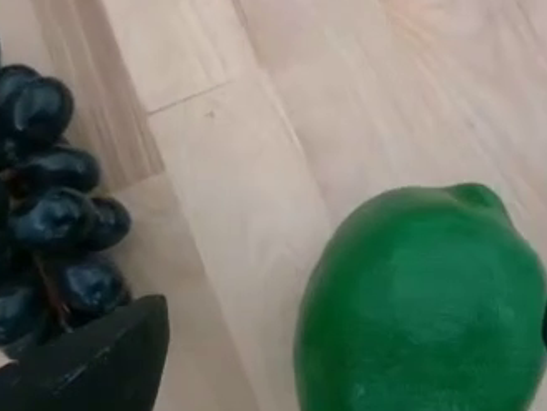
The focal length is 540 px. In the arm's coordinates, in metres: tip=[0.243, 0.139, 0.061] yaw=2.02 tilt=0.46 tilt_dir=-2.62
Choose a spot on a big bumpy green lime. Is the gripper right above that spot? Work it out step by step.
Big bumpy green lime: at (418, 346)
Spot straight below the gripper: (350, 307)
Offset right in the picture ≈ 0.015 m
Offset up in the picture ≈ -0.008 m
Picture right, in the arm's axes = (cos(yaw), sin(yaw)) = (cos(2.02), sin(2.02)) = (-0.434, 0.901)
Picture up, in the arm's axes = (-sin(yaw), cos(yaw)) = (-0.901, -0.434)
Move = offset right · picture right + offset up · picture up = 0.015 · (-0.434, 0.901) + (-0.008) · (-0.901, -0.434) = (0.001, 0.017) m
Goal = tip + move = (0.243, 0.139) + (0.001, 0.017) = (0.244, 0.156) m
Length of the move = √(0.001² + 0.017²) = 0.017 m
Lined up (within 0.02 m)? 0.017 < 0.02, so yes
